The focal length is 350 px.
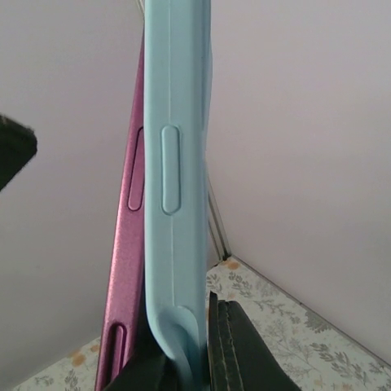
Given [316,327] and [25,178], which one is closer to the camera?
[316,327]

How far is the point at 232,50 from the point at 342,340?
51.5cm

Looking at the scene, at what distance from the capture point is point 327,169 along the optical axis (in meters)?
0.477

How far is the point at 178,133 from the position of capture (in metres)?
0.071

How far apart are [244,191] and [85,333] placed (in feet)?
1.649

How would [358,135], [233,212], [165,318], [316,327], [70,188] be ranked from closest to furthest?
1. [165,318]
2. [358,135]
3. [316,327]
4. [70,188]
5. [233,212]

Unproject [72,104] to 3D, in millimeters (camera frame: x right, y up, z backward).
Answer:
(-240, 177, -683)

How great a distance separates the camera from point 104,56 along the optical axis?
687 mm

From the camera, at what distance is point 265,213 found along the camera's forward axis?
680 millimetres

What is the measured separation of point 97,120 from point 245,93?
1.043 ft

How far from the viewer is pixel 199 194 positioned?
2.78 inches

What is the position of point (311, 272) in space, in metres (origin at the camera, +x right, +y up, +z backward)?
(0.209, -0.140, -0.633)

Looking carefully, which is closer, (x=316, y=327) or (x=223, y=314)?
(x=223, y=314)

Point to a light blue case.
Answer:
[174,163]

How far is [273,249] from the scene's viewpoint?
719 millimetres

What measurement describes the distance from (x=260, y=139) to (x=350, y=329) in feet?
1.176

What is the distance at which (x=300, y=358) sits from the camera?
1.934 feet

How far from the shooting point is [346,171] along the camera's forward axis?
1.473 ft
